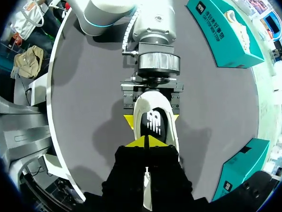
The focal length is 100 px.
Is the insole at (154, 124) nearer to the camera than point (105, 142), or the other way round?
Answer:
insole at (154, 124)
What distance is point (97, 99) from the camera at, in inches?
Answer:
10.3
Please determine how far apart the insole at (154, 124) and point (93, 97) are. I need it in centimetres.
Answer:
18.1
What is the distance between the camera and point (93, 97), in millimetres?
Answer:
261
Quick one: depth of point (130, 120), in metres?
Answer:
0.209
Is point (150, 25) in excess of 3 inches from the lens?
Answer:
yes
